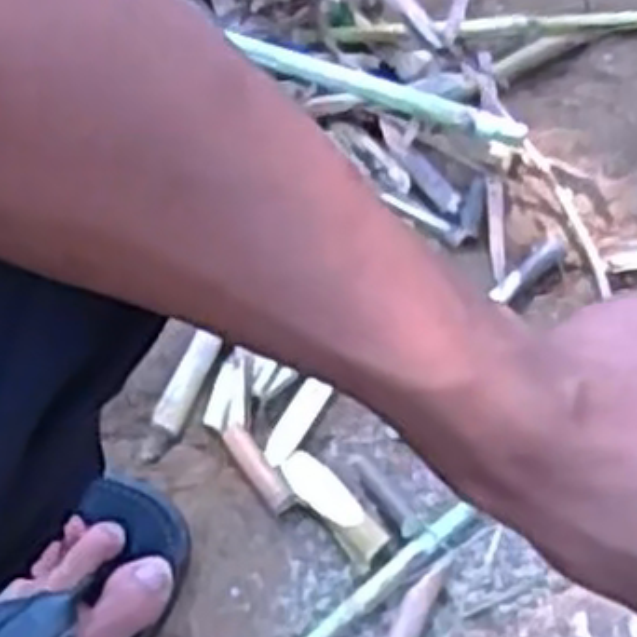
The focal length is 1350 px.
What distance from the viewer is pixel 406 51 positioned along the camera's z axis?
824 mm

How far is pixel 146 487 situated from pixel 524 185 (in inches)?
11.04

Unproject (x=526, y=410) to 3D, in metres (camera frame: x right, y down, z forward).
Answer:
(0.056, 0.025, 0.364)

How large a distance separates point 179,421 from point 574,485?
388mm

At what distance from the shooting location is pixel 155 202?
12.04 inches

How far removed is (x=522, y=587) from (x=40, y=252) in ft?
1.46

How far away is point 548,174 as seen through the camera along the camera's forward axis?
0.79 m

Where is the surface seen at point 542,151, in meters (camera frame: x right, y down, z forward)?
(0.133, -0.099, 0.794)

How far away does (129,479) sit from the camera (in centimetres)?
71.4

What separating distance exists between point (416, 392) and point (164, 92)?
0.325ft

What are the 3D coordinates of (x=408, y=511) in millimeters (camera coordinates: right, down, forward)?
(48, 103, 713)

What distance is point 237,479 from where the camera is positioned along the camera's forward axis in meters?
0.72

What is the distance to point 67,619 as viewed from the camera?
0.64m

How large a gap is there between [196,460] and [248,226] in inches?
16.58

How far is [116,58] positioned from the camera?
0.961ft

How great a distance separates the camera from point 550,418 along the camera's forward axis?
367mm

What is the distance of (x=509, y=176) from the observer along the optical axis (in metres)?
0.79

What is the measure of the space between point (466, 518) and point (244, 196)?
1.394 ft
